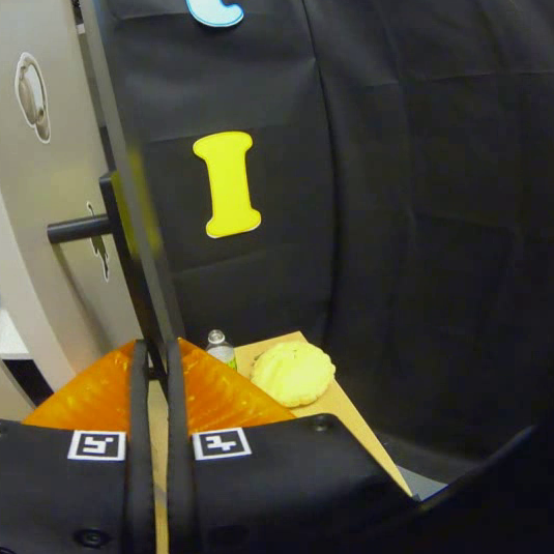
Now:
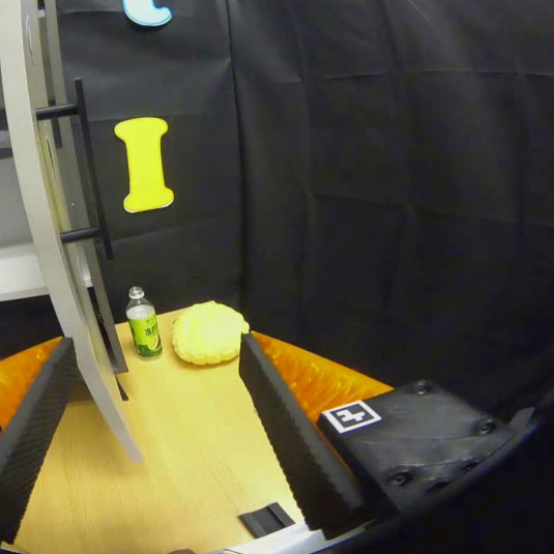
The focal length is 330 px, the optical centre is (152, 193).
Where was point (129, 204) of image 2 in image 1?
[212, 229]
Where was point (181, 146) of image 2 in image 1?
[268, 162]
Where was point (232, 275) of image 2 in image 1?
[320, 306]
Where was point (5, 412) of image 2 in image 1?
on the gripper
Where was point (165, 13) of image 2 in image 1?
[235, 12]
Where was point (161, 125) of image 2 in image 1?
[244, 140]
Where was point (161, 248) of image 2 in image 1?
[246, 275]
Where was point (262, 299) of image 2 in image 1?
[350, 333]
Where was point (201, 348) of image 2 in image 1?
[281, 395]
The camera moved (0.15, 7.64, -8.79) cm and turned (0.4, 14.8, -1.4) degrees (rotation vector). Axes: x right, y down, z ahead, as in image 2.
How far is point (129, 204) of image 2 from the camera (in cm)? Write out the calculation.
Match in image 1: (212, 229)
Lens distortion: too large to triangulate
Depth by eye: about 91.5 cm
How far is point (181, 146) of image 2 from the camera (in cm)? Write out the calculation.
Match in image 1: (268, 162)
Lens distortion: too large to triangulate
Depth by eye: about 95.1 cm
